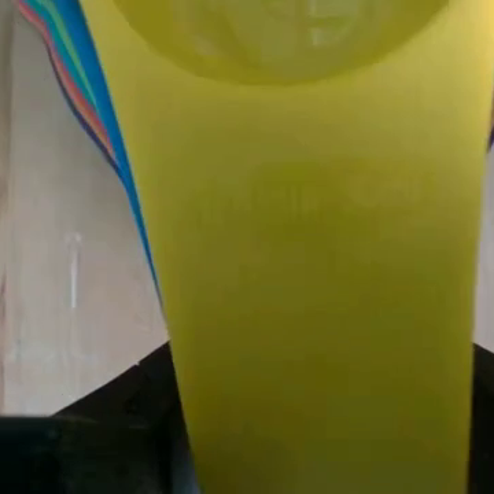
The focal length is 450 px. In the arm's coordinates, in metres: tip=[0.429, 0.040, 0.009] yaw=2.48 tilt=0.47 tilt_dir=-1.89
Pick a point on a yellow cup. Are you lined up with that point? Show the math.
Yellow cup: pixel (316, 316)
Spot straight below the gripper: (305, 325)
Gap right in the image ≈ 0.006 m
Gap up in the image ≈ 0.006 m
Image right, in the arm's axes = (cos(yaw), sin(yaw)) = (cos(2.48), sin(2.48)) = (-0.789, 0.614)
Image up, in the arm's axes = (-sin(yaw), cos(yaw)) = (-0.614, -0.789)
Move = gap right × image right + gap up × image up = 0.006 × (-0.789, 0.614) + 0.006 × (-0.614, -0.789) = (-0.008, -0.001) m
New position = tip + move = (0.429, 0.040) + (-0.008, -0.001) = (0.421, 0.039) m
Length of the move = √((-0.008)² + (-0.001)²) = 0.008 m
Lined up (within 0.02 m)? 0.008 < 0.02, so yes
